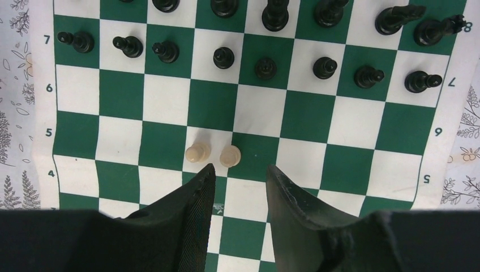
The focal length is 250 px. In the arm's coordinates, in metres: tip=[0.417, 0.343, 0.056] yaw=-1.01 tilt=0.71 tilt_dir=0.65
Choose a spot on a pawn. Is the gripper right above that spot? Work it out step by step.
Pawn: pixel (420, 80)
Spot straight below the gripper: (246, 151)
Offset right in the image ≈ 0.123 m
Offset up in the image ≈ 0.054 m
Image right, in the arm's axes = (cos(yaw), sin(yaw)) = (cos(-1.01), sin(-1.01)) = (0.532, -0.847)
Image up, in the arm's axes = (-sin(yaw), cos(yaw)) = (0.847, 0.532)
Move = offset right · image right + offset up · image up = 0.123 · (0.532, -0.847) + 0.054 · (0.847, 0.532) = (0.111, -0.075) m
Target = tip + move = (0.417, 0.343) + (0.111, -0.075) = (0.528, 0.268) m
Distance to move = √(0.111² + (-0.075)²) = 0.134 m
Lined up (within 0.02 m)? 0.134 ≥ 0.02, so no
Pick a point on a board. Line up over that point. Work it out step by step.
Board: pixel (359, 141)
Spot straight below the gripper: (246, 151)
Offset right in the image ≈ 0.087 m
Offset up in the image ≈ 0.009 m
Image right, in the arm's axes = (cos(yaw), sin(yaw)) = (cos(-1.01), sin(-1.01)) = (0.532, -0.847)
Image up, in the arm's axes = (-sin(yaw), cos(yaw)) = (0.847, 0.532)
Move = offset right · image right + offset up · image up = 0.087 · (0.532, -0.847) + 0.009 · (0.847, 0.532) = (0.054, -0.069) m
Target = tip + move = (0.417, 0.343) + (0.054, -0.069) = (0.471, 0.274) m
Distance to move = √(0.054² + (-0.069)²) = 0.088 m
Lined up before the move (within 0.02 m)? 0.088 ≥ 0.02, so no
